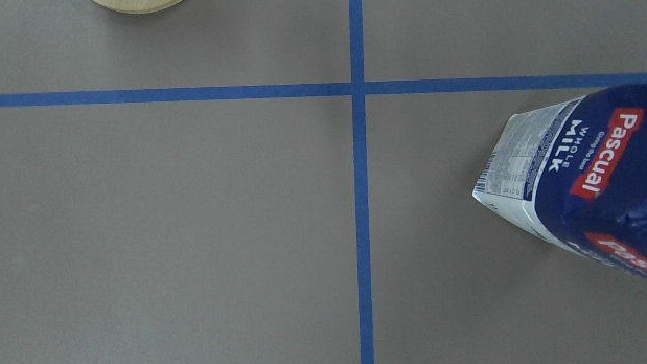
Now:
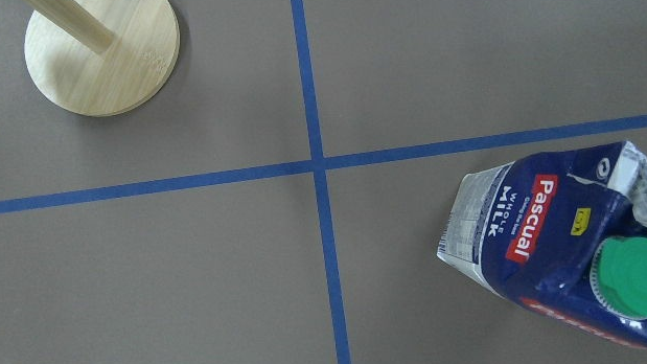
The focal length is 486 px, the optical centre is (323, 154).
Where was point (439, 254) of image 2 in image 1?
[475, 194]
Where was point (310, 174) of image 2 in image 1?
[349, 97]
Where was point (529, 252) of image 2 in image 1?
[600, 188]
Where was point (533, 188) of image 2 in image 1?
[610, 123]
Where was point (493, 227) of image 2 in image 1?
[556, 162]
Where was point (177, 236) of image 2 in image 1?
[203, 148]
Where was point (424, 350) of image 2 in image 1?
[448, 289]
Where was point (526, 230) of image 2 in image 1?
[598, 165]
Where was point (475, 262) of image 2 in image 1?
[526, 198]
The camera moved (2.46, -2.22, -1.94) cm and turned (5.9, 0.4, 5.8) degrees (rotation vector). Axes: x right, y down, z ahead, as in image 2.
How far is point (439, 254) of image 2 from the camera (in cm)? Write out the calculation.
Match in image 1: (475, 194)
Lens distortion: small
Corrected for the turn = (475, 194) rotated by (-5.9, -0.4, -5.8) degrees = (479, 229)
Parallax in x = 479 − 439 = 40 px
Pixels from centre = 479 − 323 = 156 px
Depth = (focal length × move right − pixels from centre × move ahead) ÷ parallax = (486 × 2.46 − 156 × (-1.94)) ÷ 40 = (1195.56 − (-302.64)) ÷ 40 = 1498.2 ÷ 40 = 37.5 cm
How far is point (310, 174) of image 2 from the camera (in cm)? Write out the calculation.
Match in image 1: (349, 97)
Lens distortion: small
Corrected for the turn = (349, 97) rotated by (-5.9, -0.4, -5.8) degrees = (342, 145)
Parallax in x = 342 − 310 = 32 px
Pixels from centre = 342 − 323 = 19 px
Depth = (focal length × move right − pixels from centre × move ahead) ÷ parallax = (486 × 2.46 − 19 × (-1.94)) ÷ 32 = (1195.56 − (-36.86)) ÷ 32 = 1232.42 ÷ 32 = 38.5 cm
